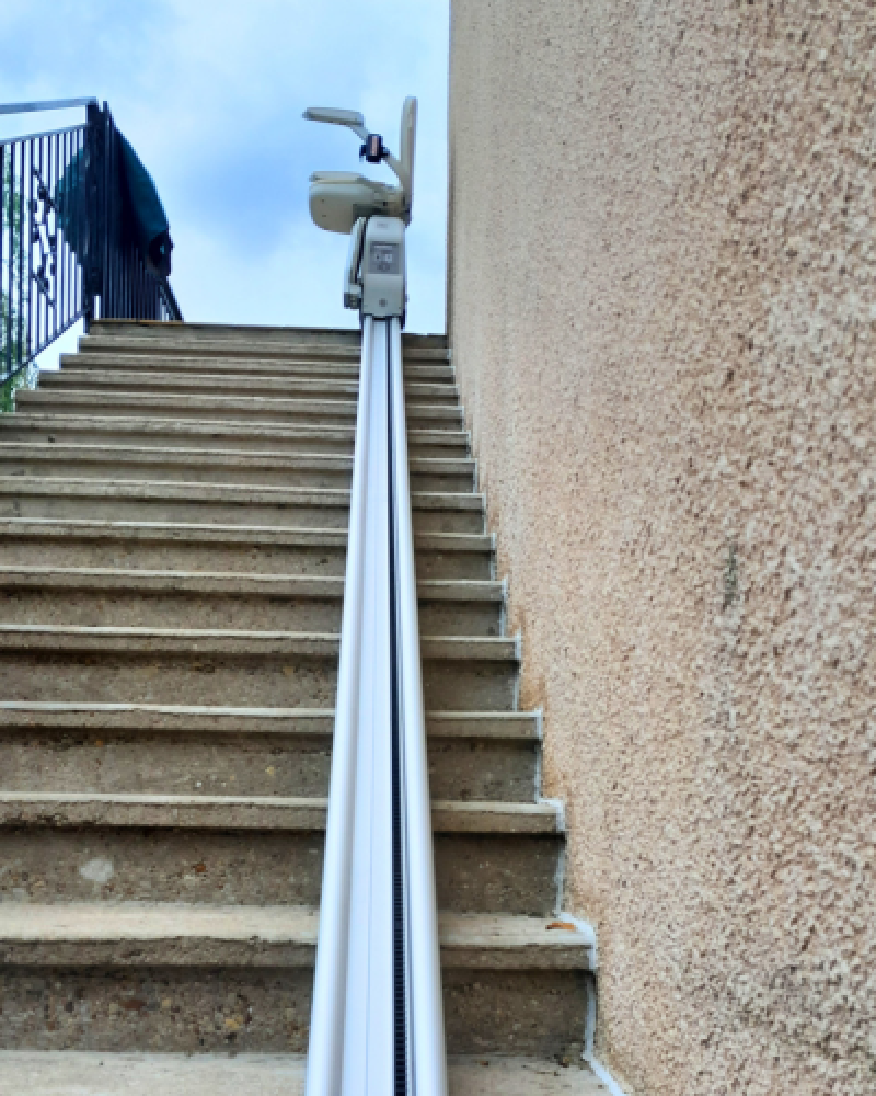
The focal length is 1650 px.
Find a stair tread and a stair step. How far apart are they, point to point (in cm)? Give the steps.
Stair tread: at (213, 402), depth: about 466.4 cm
Stair step: at (217, 406), depth: about 466.2 cm
Gap across the image: about 1.8 cm
Depth gap = 466.4 - 466.2 = 0.2 cm
Distance = sqrt(gap across the image^2 + depth gap^2) = sqrt(1.8^2 + 0.2^2) = 1.8 cm
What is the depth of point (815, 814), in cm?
238.4
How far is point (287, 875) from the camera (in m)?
3.164
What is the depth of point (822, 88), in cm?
239.1
